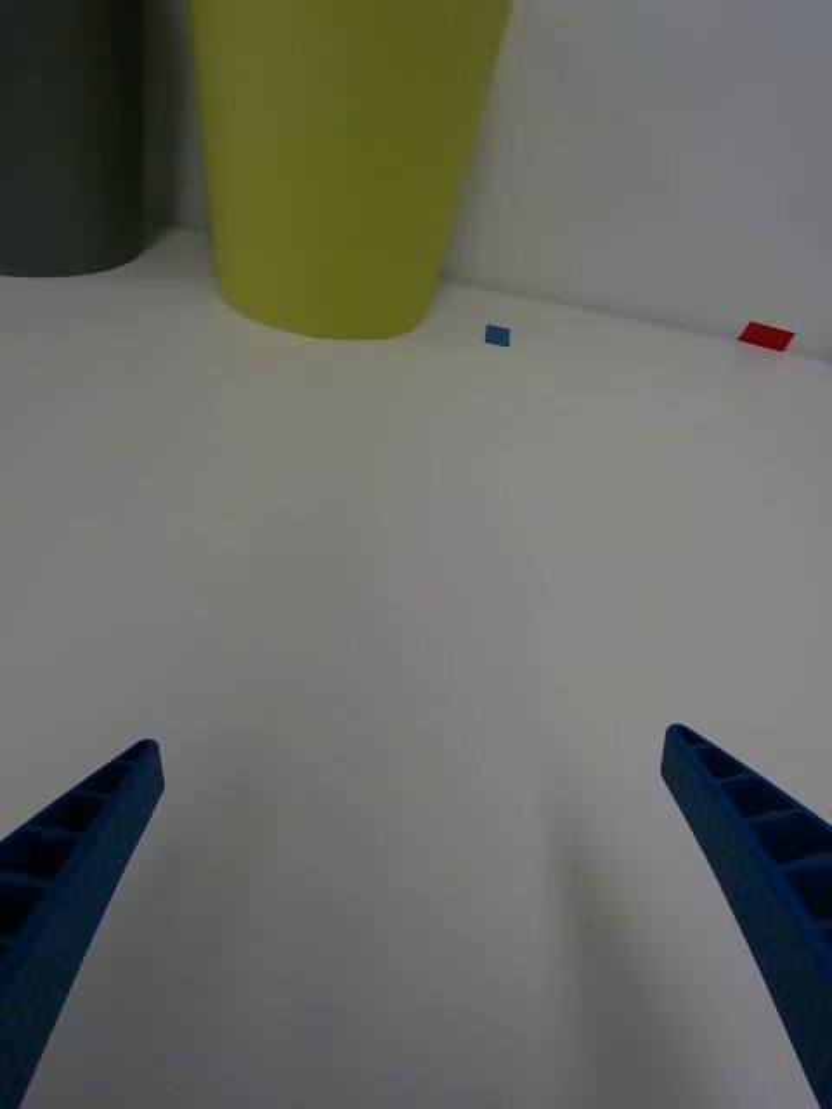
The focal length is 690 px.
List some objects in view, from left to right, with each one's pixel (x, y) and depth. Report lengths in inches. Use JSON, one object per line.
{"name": "dark gray cup", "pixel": [71, 193], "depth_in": 17.1}
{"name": "yellow-green cup", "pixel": [338, 136], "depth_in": 14.7}

